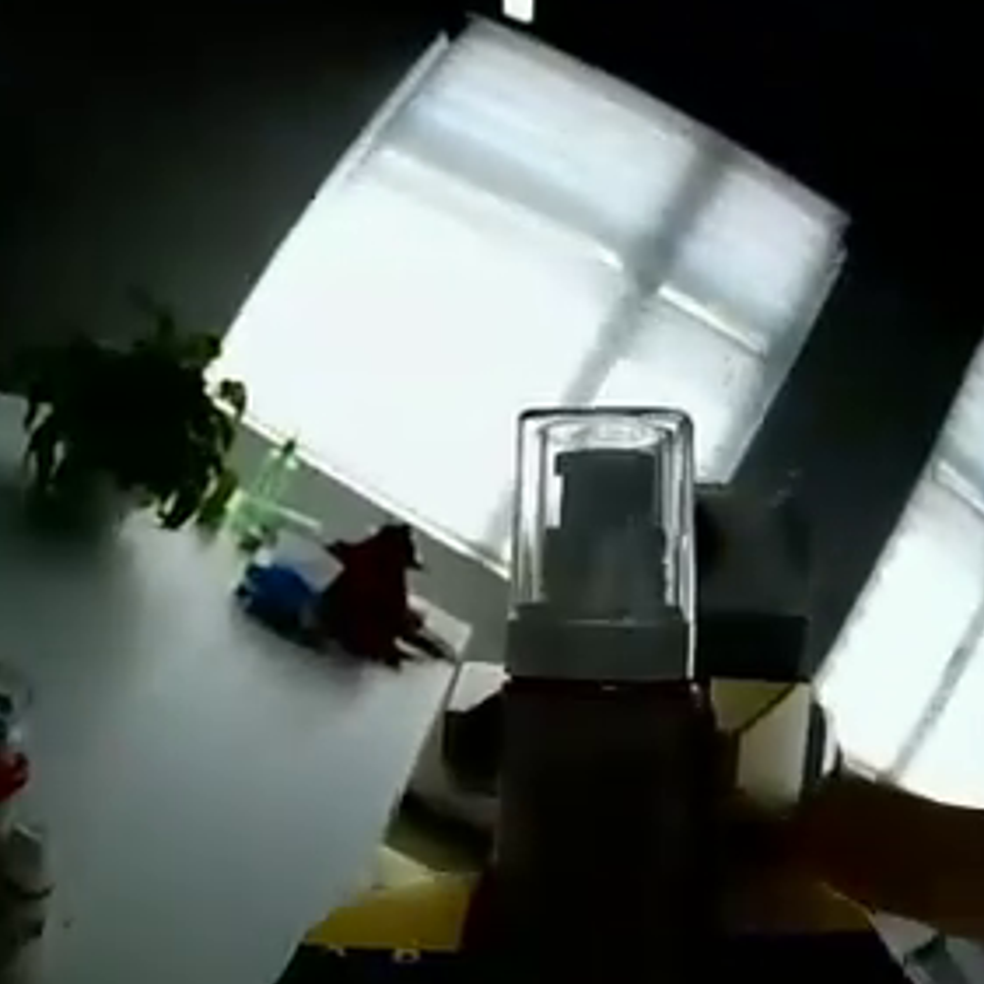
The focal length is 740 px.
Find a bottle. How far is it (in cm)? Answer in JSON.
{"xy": [604, 730], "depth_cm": 10.4}
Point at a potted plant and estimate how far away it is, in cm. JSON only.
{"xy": [131, 421], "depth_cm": 90.2}
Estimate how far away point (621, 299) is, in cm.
255.5
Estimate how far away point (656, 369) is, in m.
2.57
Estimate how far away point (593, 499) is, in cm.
10.8
